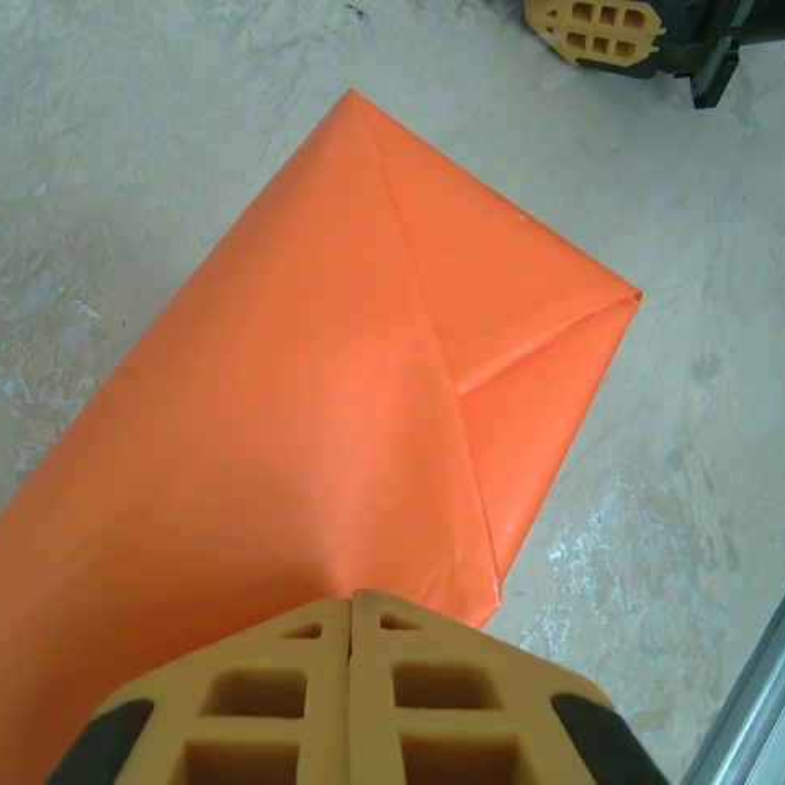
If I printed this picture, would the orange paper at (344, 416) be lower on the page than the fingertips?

No.

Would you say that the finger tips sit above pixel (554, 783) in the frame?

Yes.

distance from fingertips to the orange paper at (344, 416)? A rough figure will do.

My estimate: 3 cm.

